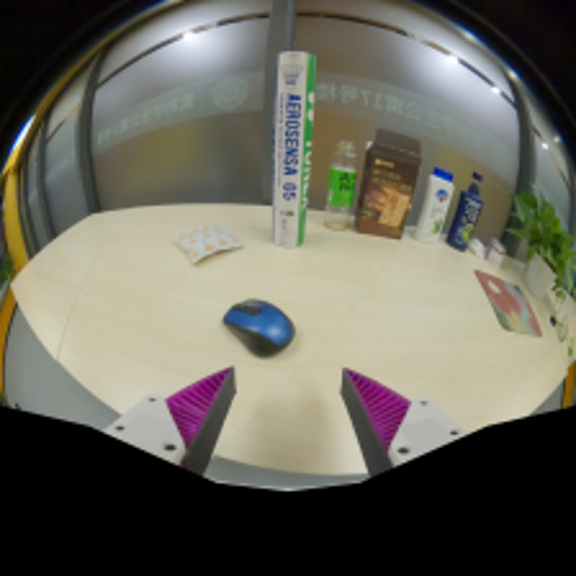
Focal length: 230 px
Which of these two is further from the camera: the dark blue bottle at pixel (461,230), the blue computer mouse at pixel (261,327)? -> It's the dark blue bottle.
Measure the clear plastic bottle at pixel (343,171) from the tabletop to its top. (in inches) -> It stands 7.5 inches high.
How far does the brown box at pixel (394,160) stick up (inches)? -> Its top is 9.5 inches up.
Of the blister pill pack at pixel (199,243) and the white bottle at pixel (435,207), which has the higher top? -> The white bottle is taller.
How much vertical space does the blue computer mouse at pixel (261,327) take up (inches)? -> Its top is 1.4 inches up.
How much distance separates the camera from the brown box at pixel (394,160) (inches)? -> It's roughly 14.9 inches from the lens.
